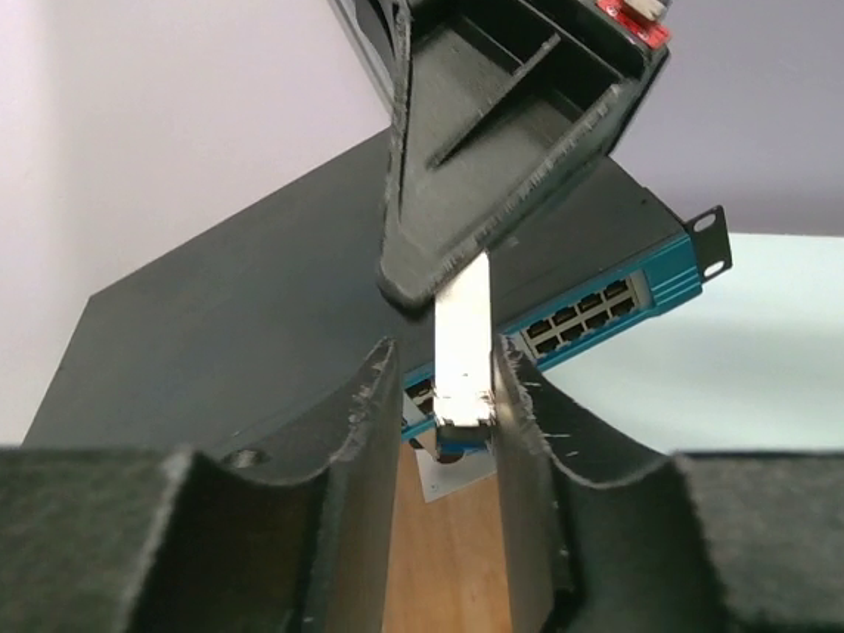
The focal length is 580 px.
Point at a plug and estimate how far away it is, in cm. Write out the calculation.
Location: (464, 353)
Endpoints: (464, 269), (464, 440)
Span in the image = 440 - 269 = 171 px
Actual span ≈ 4.3 cm
Distance = focal length · actual span / span in the image = 580 · 4.3 / 171 = 14.6 cm
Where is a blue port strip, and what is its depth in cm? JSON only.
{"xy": [626, 294], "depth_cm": 28.2}
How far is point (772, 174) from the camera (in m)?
0.653
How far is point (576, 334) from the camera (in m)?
0.293
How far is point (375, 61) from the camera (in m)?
0.784
